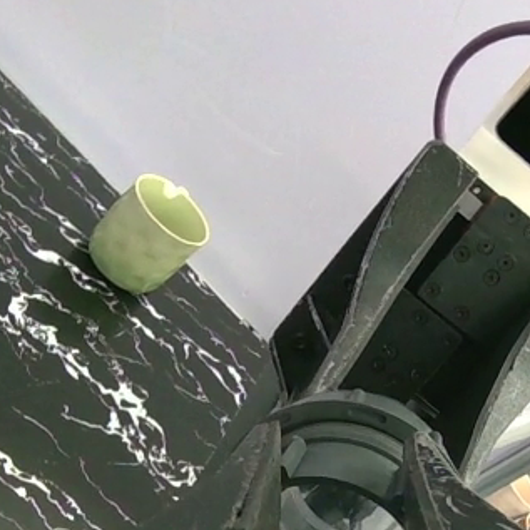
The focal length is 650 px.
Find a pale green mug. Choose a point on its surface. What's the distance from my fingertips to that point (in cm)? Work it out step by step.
Where the fingertips would meet: at (340, 443), depth ≈ 14.9 cm
Pale green mug: at (154, 226), depth ≈ 59.5 cm
Forward = object depth - fingertip depth = 59.5 - 14.9 = 44.6 cm
Right of the fingertips ≈ -17.5 cm
Down from the fingertips ≈ -14.0 cm
Distance = √(forward² + right² + down²) = √(44.6² + (-17.5)² + (-14.0)²) = 49.9 cm
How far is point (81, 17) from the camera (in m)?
0.727
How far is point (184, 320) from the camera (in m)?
0.697
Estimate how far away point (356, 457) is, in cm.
15.8
